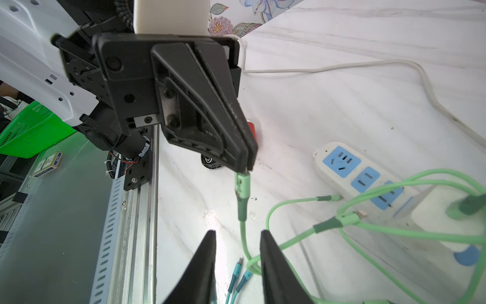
Query: how far is the power strip located at x=345, y=169 off the gripper centerline, left or right?
Result: About 14.0cm to the right.
Query: Tell me how much farther the gripper must advance to line up with the power strip located at x=345, y=169.
Result: About 12.5cm.
